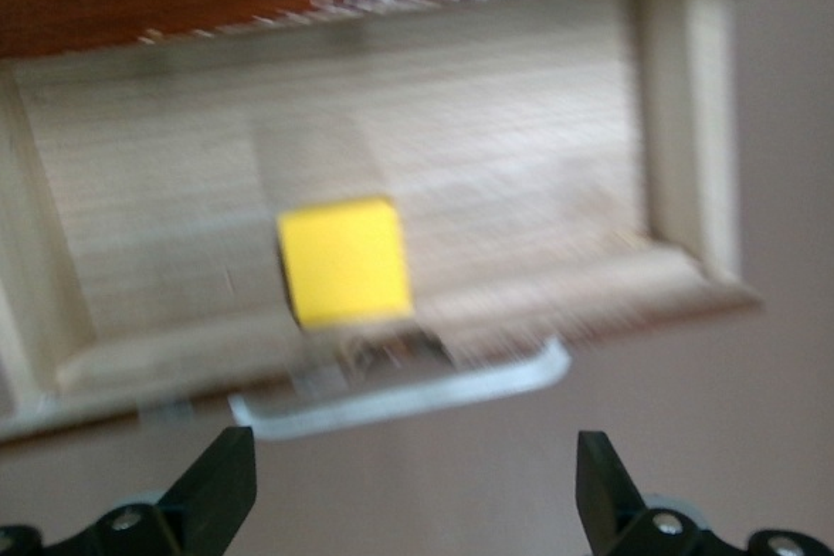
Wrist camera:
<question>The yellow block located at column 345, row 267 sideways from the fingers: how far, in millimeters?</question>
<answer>Approximately 39 millimeters to the left.</answer>
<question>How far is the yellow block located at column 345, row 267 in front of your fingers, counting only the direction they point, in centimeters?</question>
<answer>9.2 centimeters.</answer>
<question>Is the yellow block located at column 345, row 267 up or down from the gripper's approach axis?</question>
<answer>You'd move up.</answer>
